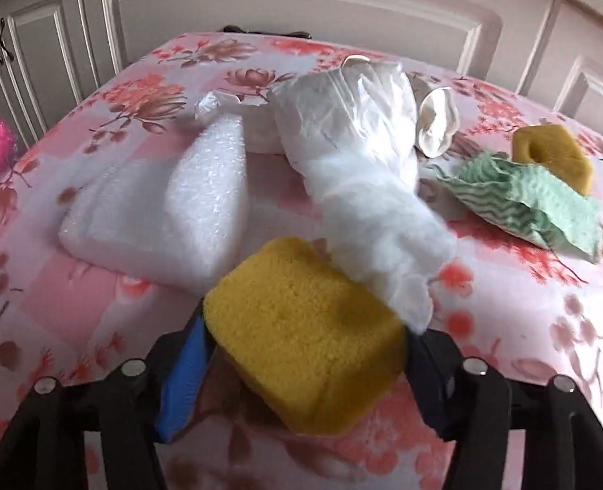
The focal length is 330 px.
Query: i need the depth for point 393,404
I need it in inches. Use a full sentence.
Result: Relative to the camera, point 393,404 sits at a depth of 4.6 in.
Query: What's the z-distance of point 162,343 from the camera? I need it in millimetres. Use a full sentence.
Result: From where the picture was taken, point 162,343 is about 89 mm away.
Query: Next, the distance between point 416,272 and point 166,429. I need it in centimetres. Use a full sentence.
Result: The distance of point 416,272 from point 166,429 is about 8.6 cm.
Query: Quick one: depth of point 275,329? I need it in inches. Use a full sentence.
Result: The z-distance from the camera to point 275,329 is 4.0 in.
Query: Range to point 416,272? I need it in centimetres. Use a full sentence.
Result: Seen from the camera, point 416,272 lies at a depth of 10.1 cm.
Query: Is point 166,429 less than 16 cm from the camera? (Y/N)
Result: Y.
